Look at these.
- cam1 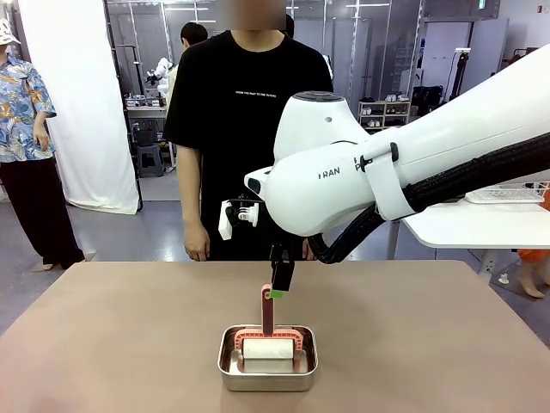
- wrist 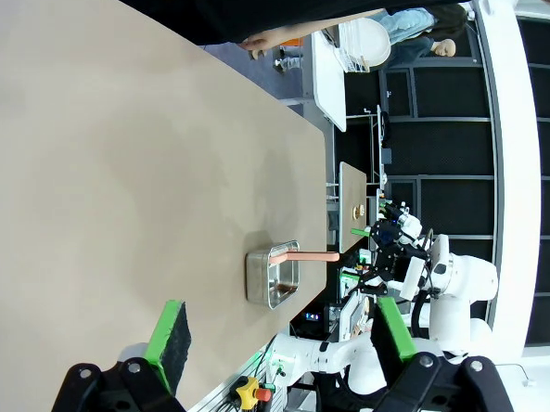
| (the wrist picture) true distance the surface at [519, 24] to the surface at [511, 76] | 1.01 metres |
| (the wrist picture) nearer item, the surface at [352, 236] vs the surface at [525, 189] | the surface at [352, 236] |
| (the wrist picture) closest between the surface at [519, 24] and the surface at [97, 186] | the surface at [97, 186] |
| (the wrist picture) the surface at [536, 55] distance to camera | 3.39 metres |
